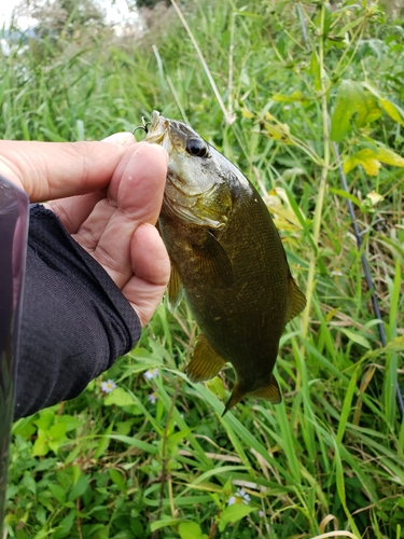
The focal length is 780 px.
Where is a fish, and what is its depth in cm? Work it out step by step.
Pixel: (223, 262)
Edge pixels: (182, 122), (266, 400)
Size in pixels = sqrt((266 - 182)**2 + (400 - 122)**2) = 290 px
Actual size ~ 14.1 cm
Depth = focal length * actual size / size in pixels = 780 * 14.1 / 290 = 37.9 cm
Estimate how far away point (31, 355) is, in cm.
33.2
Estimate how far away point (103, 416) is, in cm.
53.4
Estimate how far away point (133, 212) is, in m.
0.376
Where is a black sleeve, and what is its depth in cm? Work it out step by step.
Pixel: (66, 319)
Edge pixels: (55, 216), (64, 399)
Size in pixels = sqrt((64 - 55)**2 + (399 - 216)**2) = 183 px
Actual size ~ 8.4 cm
Depth = focal length * actual size / size in pixels = 780 * 8.4 / 183 = 35.8 cm
